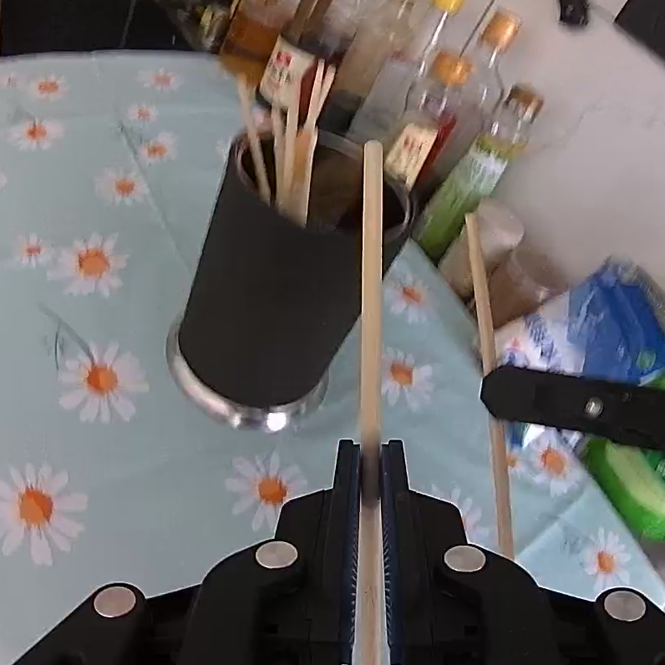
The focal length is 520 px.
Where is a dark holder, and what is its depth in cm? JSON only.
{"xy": [276, 292], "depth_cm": 25.8}
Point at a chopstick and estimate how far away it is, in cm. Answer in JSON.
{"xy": [373, 322], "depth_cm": 14.4}
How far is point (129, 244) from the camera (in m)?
0.389
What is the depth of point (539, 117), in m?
0.477
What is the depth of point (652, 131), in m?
0.394
